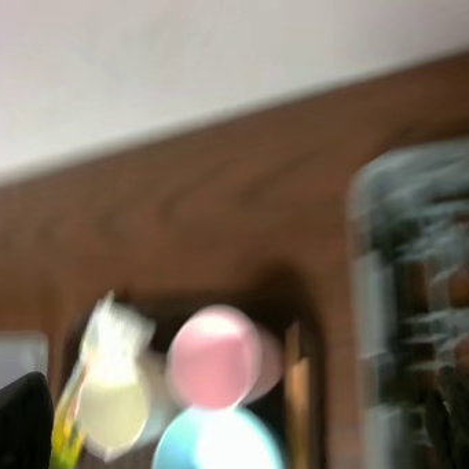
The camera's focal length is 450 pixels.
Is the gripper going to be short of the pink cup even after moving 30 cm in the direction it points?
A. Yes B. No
B.
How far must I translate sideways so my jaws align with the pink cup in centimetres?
0.6 cm to the left.
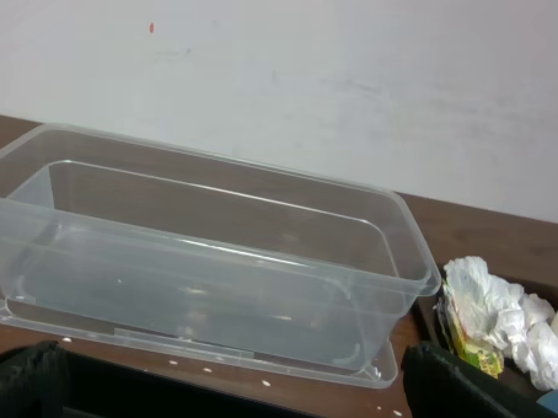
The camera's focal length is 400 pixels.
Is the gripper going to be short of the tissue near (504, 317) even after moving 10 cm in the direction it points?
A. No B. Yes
B.
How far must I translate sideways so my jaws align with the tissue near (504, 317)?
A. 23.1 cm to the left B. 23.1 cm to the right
B.
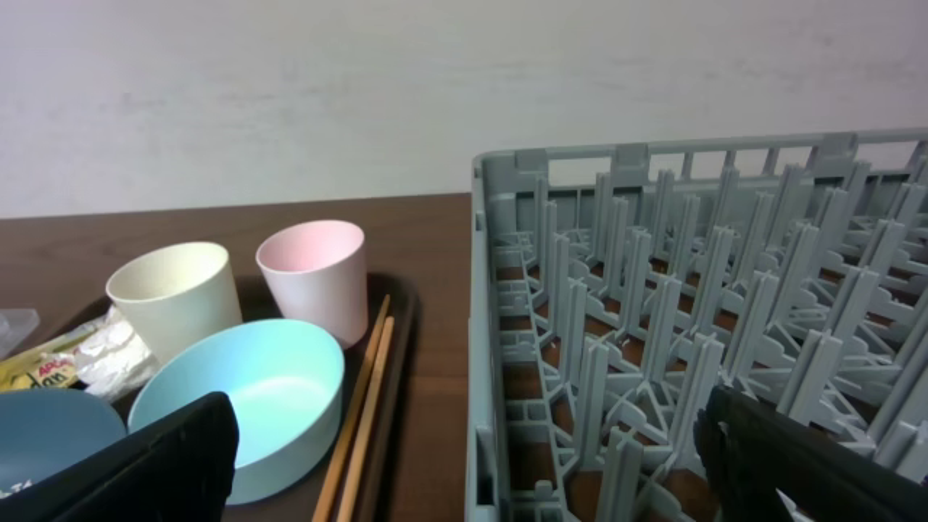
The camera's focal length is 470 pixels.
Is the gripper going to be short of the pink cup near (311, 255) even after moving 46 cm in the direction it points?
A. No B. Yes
A.
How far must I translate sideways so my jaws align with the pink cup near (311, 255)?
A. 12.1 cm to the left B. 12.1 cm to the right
A.
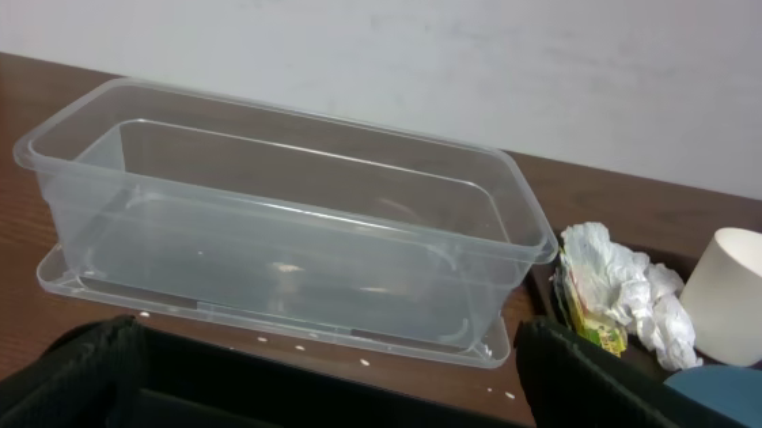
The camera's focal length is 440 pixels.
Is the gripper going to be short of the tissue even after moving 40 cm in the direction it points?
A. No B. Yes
A.
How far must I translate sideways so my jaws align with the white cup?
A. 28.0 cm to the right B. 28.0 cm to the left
A.
